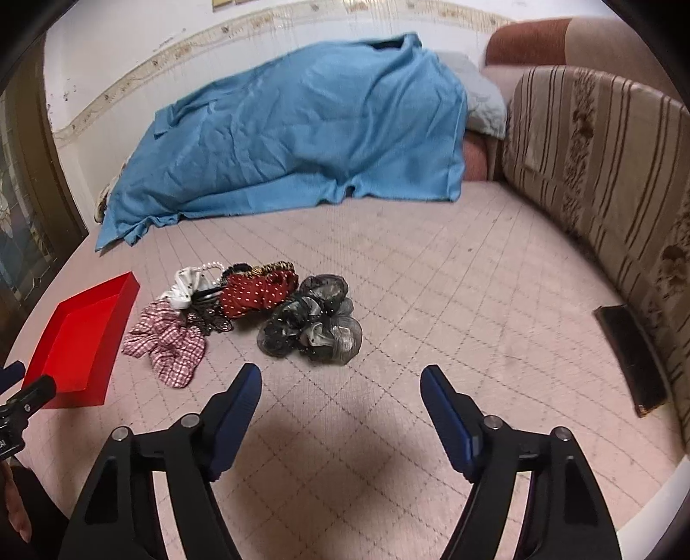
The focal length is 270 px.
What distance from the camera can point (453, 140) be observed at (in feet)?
1.397

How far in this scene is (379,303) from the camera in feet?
0.941

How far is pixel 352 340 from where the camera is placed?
226mm

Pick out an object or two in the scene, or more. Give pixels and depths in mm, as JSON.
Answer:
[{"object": "red dotted scrunchie", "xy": [255, 293], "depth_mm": 235}, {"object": "grey sheer scrunchie", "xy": [311, 323], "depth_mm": 219}, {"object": "quilted pink bedcover", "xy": [453, 302], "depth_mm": 274}, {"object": "pink checked scrunchie", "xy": [168, 345], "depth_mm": 220}]

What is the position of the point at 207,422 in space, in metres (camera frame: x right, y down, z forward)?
(-0.042, 0.040, 0.070)

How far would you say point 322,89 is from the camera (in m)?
0.405

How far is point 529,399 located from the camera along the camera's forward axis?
0.576ft

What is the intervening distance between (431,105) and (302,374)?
55.0cm

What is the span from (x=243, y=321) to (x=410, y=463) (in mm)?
227

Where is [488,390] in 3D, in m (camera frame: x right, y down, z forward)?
(0.127, 0.080, 0.192)

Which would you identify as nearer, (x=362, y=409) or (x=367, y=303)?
(x=362, y=409)

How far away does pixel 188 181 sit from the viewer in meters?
0.497

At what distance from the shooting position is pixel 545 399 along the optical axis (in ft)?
0.558

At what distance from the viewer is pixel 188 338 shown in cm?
24.0

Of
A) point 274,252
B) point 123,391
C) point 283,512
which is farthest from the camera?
point 274,252

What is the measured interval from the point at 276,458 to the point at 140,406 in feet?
0.548

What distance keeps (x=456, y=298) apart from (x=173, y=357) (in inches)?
12.07

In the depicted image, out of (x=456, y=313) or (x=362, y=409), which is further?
(x=456, y=313)
